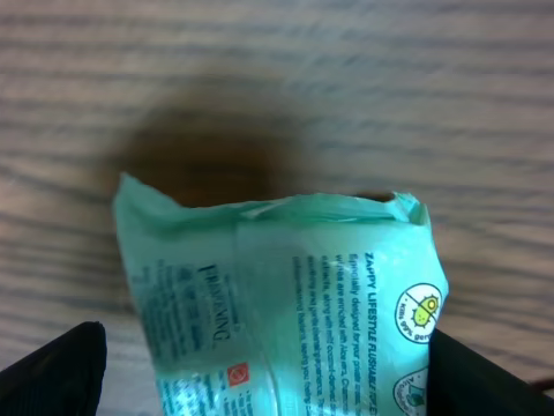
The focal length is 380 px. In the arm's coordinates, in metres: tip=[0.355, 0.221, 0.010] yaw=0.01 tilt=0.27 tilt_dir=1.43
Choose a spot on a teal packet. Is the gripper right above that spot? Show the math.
Teal packet: at (291, 289)
Going straight down, the gripper lands at: (260, 344)
Error right in the picture: about 0.006 m
Error up in the picture: about 0.020 m
Picture right, in the arm's axes = (cos(yaw), sin(yaw)) = (cos(0.01), sin(0.01)) = (1.000, 0.010)
Picture up, in the arm's axes = (-sin(yaw), cos(yaw)) = (-0.010, 1.000)
Move = error right * picture right + error up * picture up = 0.006 * (1.000, 0.010) + 0.020 * (-0.010, 1.000) = (0.006, 0.020) m
Goal = tip + move = (0.355, 0.221) + (0.006, 0.020) = (0.361, 0.241) m
Distance to move = sqrt(0.006^2 + 0.020^2) = 0.021 m
Lined up (within 0.02 m)? 0.021 >= 0.02, so no
